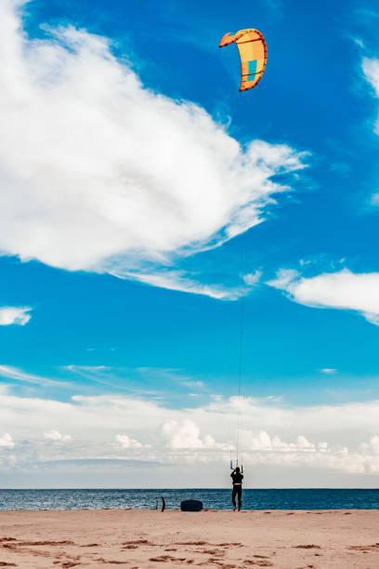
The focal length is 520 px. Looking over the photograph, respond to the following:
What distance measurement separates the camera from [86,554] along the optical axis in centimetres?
1187

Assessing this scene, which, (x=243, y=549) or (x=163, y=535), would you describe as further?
(x=163, y=535)

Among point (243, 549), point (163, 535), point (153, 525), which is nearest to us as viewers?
point (243, 549)

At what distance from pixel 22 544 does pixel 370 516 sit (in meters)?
15.1

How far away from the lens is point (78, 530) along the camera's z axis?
58.9 ft

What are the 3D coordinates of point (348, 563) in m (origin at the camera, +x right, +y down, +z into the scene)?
(3.32, 5.81, 10.73)

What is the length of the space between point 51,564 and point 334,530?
10.6 meters

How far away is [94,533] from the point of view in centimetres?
1686

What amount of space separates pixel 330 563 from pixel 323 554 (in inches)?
49.8

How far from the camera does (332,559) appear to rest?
1130 centimetres

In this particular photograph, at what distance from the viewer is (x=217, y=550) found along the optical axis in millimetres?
12406

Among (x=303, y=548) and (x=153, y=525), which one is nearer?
(x=303, y=548)

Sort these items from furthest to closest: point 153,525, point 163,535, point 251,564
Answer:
point 153,525
point 163,535
point 251,564

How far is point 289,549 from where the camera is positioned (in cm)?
1277

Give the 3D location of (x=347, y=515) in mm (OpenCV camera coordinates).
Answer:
(7030, 10246, 22875)

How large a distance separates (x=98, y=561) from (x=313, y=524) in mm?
10749

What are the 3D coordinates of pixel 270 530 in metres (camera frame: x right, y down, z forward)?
(2.67, 8.07, 16.92)

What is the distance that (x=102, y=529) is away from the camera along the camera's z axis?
59.1 feet

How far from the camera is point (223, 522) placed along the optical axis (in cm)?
2009

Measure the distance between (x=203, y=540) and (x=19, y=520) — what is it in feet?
38.6

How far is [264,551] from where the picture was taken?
12203mm

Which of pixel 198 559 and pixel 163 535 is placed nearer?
pixel 198 559

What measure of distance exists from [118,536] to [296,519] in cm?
880
